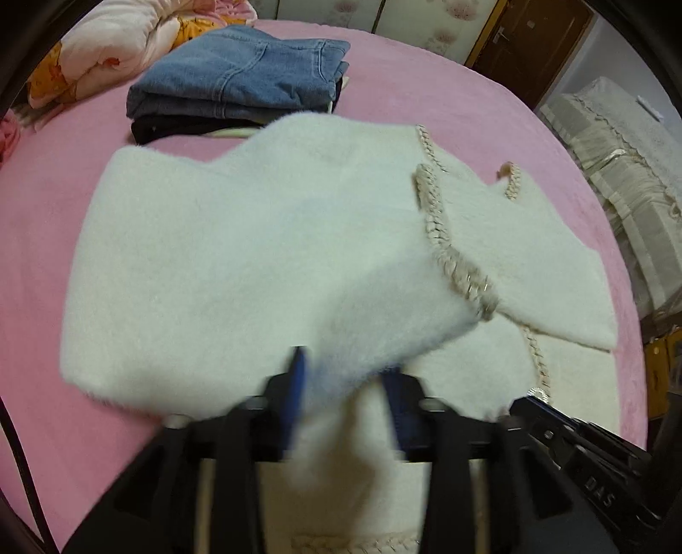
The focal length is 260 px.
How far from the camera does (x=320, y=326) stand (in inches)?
5.80

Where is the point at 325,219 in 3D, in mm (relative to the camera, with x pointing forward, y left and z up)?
(179, 9, 48)

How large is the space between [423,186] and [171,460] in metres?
0.26

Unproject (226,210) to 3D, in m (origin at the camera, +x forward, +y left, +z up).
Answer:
(0.159, 0.075, 0.052)

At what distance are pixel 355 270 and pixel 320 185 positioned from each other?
0.265 ft

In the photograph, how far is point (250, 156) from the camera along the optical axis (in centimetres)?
20.2

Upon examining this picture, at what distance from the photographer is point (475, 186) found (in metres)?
0.26

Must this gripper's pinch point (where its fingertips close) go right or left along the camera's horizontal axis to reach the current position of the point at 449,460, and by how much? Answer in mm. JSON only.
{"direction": "right", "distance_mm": 28}

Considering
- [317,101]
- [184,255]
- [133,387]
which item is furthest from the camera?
[317,101]

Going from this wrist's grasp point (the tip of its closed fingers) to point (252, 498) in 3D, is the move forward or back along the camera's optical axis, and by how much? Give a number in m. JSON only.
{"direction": "back", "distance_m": 0.089}

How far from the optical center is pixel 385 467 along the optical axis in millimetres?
123

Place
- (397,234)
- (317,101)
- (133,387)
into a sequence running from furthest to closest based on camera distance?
(317,101) > (397,234) > (133,387)

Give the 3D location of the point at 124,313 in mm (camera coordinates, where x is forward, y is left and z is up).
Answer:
(112, 121, -14)

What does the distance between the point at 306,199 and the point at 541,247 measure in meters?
0.27

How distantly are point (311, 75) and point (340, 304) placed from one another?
11.23 inches

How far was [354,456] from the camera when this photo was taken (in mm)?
123

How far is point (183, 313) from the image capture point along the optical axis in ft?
0.41

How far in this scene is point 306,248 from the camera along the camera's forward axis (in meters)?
0.17

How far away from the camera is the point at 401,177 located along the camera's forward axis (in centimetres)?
22.7

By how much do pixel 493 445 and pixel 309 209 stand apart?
0.570ft

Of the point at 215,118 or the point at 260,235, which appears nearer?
the point at 260,235

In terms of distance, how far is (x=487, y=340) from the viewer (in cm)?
17.0

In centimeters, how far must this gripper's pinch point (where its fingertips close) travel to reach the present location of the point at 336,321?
2.4

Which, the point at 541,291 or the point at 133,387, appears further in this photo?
the point at 541,291

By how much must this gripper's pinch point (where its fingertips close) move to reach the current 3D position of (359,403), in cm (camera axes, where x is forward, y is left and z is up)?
(0.9, -1.2, -3.1)

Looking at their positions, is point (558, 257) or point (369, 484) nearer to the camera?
point (369, 484)

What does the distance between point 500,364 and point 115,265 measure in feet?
0.89
